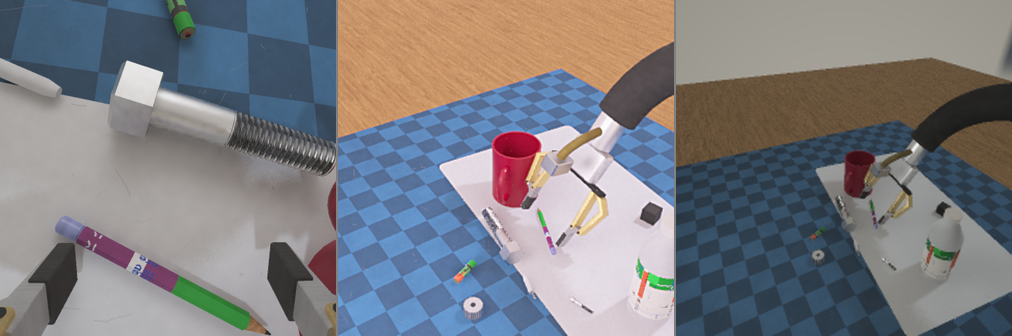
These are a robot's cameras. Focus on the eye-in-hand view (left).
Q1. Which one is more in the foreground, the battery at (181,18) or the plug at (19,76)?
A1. the plug

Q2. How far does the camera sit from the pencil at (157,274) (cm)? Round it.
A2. 13 centimetres

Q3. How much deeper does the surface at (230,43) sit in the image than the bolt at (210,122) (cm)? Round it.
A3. 4 centimetres

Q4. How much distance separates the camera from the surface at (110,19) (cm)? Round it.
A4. 17 centimetres

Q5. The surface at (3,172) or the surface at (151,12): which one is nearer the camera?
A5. the surface at (3,172)

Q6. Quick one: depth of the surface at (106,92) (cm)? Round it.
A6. 16 centimetres

